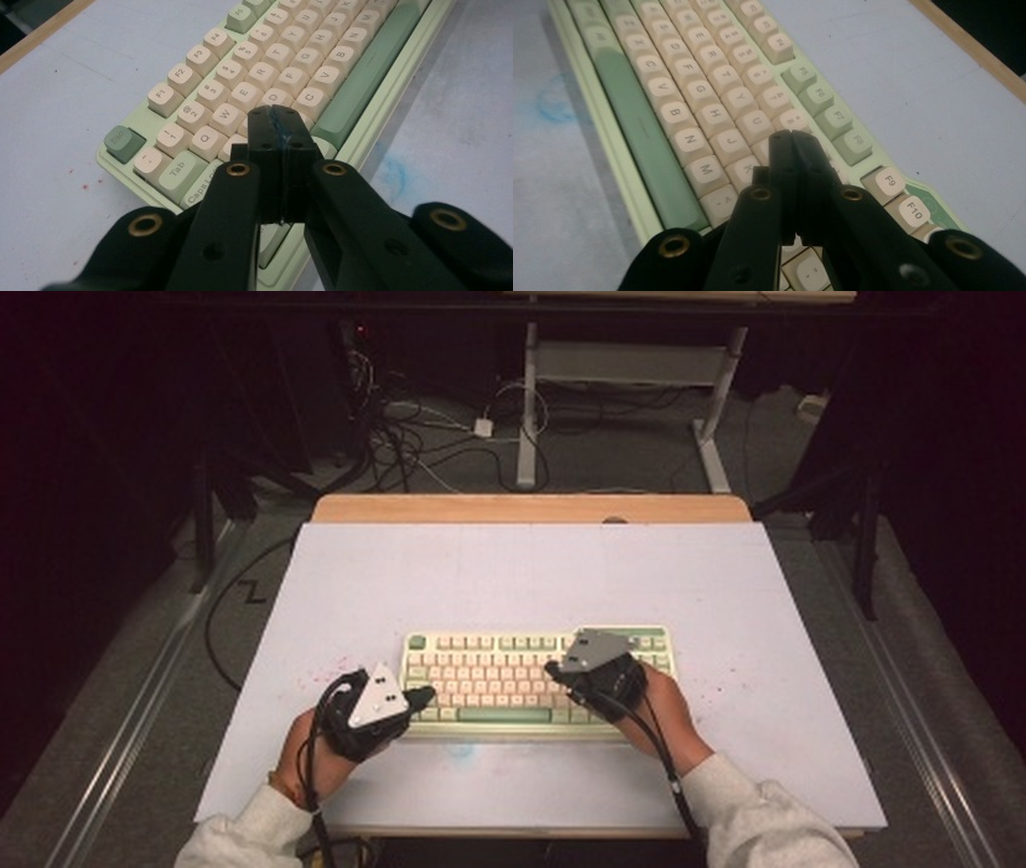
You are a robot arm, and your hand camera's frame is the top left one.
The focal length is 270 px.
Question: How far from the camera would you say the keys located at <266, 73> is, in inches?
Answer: 7 inches

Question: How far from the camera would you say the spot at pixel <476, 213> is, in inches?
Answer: 5 inches

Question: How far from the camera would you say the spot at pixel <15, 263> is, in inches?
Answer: 7 inches

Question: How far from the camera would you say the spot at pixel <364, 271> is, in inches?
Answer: 2 inches

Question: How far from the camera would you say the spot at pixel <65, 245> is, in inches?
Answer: 7 inches

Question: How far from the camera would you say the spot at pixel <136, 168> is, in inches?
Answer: 6 inches

